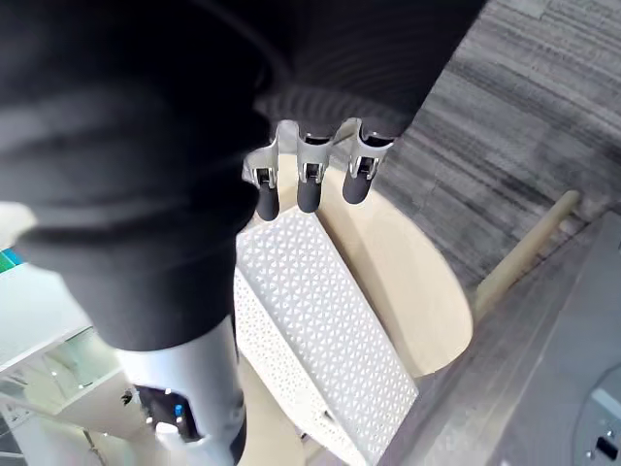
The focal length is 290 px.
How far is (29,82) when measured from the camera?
34mm

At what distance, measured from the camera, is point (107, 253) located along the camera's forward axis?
0.05 metres

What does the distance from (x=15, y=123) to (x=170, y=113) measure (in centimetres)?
1.9

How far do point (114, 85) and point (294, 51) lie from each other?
35 mm

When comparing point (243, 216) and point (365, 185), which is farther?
point (365, 185)

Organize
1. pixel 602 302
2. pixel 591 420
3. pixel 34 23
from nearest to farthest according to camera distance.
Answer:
pixel 34 23, pixel 591 420, pixel 602 302

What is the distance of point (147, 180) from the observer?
0.146 ft

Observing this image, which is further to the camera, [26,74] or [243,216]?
[243,216]

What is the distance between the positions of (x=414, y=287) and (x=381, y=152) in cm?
22.3

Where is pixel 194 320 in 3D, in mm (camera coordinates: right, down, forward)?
(-23, 16, 61)

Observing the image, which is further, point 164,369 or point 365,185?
point 365,185

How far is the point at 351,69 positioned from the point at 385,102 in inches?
0.61

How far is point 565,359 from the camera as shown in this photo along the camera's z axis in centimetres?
31.8

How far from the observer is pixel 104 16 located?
0.03 meters

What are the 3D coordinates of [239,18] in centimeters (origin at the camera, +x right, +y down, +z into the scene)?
(-1.0, -3.5, 4.6)

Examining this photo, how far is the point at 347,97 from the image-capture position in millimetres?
75

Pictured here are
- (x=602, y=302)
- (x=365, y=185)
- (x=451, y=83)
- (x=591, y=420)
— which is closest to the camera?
(x=365, y=185)

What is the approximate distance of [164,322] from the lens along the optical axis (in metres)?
0.06

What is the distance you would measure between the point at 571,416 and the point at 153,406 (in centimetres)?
38.4

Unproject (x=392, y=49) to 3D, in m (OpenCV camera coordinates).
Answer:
(0.019, -0.042, 0.063)

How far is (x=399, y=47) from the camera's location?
0.06m

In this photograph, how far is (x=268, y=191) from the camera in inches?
6.31
